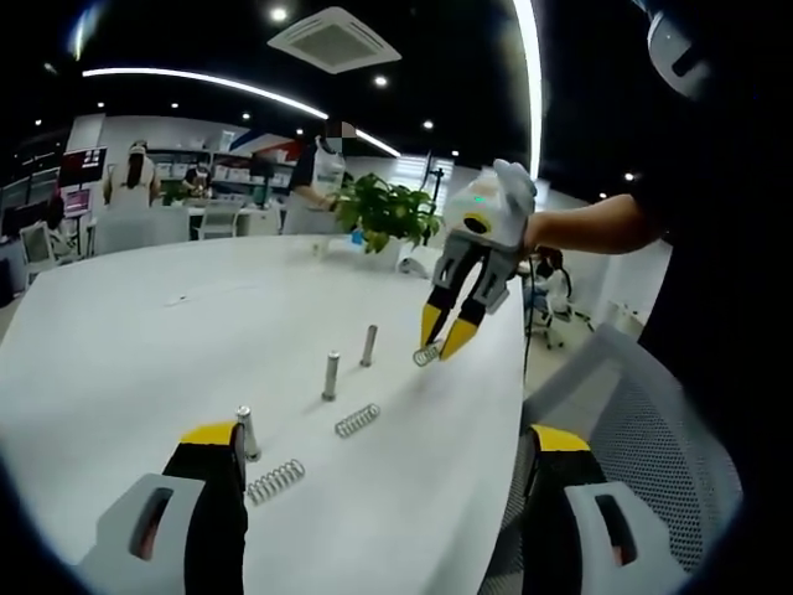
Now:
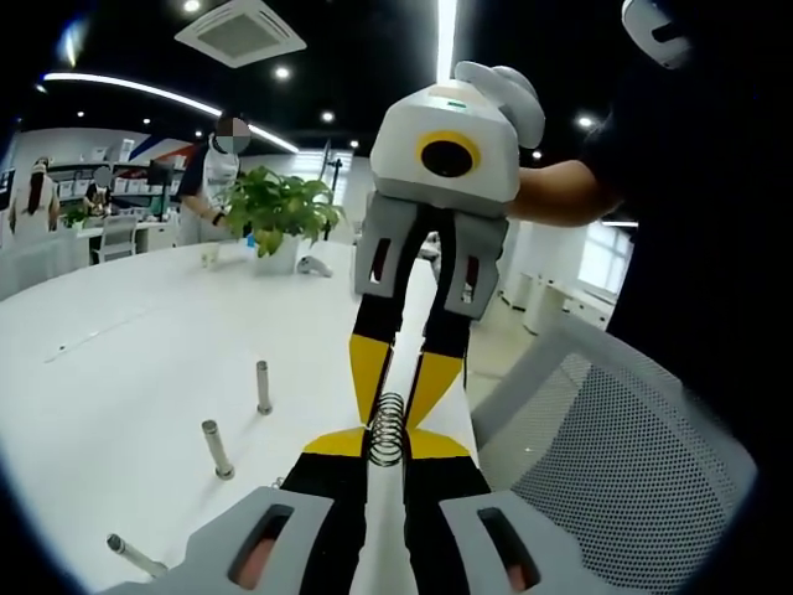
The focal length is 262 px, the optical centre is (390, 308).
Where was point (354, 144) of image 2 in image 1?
[455, 154]
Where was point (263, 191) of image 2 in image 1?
[373, 196]
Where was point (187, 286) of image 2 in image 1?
[300, 269]
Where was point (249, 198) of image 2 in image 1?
[360, 201]
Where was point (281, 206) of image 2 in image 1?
[389, 211]
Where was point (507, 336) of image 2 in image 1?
hidden
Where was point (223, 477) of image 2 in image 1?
[326, 399]
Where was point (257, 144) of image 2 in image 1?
[361, 146]
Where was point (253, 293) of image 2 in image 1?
[359, 282]
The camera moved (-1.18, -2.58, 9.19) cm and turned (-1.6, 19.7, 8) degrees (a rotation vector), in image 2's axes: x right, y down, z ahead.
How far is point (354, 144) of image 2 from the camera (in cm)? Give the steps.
Match in image 1: (455, 154)
Lens distortion: too large to triangulate
Depth ~ 411.2 cm
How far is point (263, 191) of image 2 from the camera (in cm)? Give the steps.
Match in image 1: (373, 196)
Lens distortion: too large to triangulate
Depth ~ 64.1 cm
